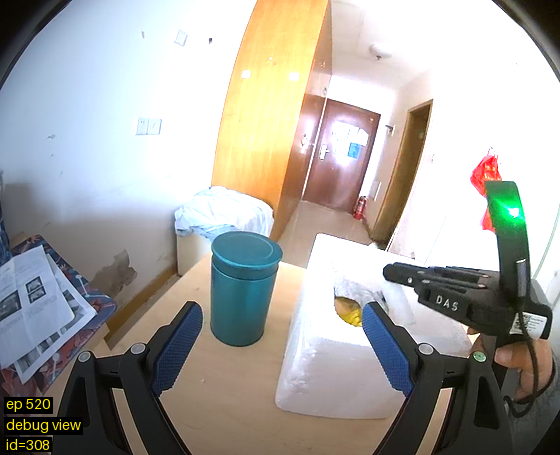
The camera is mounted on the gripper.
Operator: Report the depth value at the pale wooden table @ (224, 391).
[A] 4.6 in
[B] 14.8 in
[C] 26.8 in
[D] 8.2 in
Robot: D
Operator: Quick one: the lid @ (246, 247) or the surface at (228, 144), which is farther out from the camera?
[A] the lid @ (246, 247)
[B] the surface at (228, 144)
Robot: B
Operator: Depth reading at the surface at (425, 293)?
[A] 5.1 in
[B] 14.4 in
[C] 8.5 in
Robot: A
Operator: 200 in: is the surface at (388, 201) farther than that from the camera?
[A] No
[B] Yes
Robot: A
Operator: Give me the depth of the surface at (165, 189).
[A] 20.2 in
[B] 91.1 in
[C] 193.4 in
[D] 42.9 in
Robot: D
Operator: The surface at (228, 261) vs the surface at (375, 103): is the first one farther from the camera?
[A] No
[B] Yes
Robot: A
